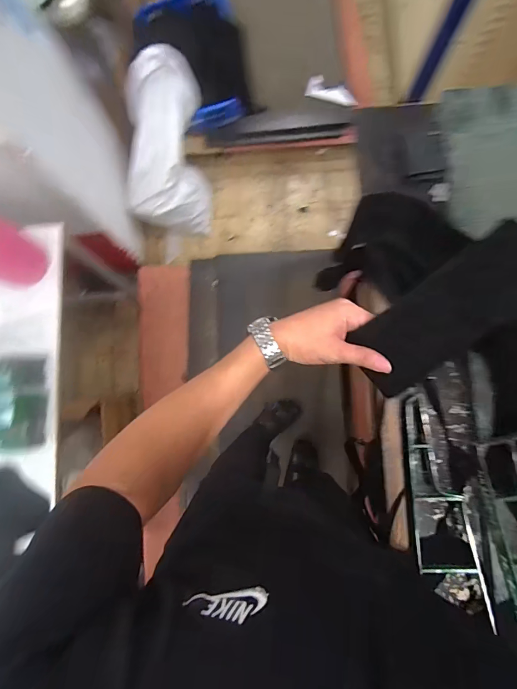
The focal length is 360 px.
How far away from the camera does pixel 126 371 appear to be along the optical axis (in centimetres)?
166.1

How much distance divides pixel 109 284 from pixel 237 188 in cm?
77.9

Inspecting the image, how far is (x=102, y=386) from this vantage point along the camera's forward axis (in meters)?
1.637

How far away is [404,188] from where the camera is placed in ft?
2.053

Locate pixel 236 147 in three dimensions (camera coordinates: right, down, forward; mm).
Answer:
(-105, -918, 1695)

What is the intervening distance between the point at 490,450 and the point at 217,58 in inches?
68.21

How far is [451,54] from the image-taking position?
1214 mm

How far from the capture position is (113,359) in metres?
1.638

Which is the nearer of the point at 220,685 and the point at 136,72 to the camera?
the point at 220,685

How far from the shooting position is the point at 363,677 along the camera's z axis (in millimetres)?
189

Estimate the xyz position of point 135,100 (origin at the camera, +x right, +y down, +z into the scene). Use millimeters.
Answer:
(-420, -829, 1238)

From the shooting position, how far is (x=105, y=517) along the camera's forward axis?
0.312 meters

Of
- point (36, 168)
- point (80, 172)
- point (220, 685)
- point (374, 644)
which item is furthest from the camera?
point (80, 172)

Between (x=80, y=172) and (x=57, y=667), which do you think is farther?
(x=80, y=172)

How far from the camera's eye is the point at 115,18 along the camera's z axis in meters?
1.297

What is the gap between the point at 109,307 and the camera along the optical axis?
5.234 ft

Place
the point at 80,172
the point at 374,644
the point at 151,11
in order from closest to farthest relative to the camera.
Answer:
1. the point at 374,644
2. the point at 151,11
3. the point at 80,172

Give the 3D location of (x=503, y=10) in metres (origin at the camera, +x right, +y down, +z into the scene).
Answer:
(0.723, -0.985, 1.076)

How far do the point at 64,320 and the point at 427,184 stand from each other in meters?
1.426

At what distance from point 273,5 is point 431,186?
5.707ft

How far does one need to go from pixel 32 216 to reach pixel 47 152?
586mm

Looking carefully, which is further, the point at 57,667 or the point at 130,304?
the point at 130,304

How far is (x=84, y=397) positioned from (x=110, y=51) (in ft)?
4.321
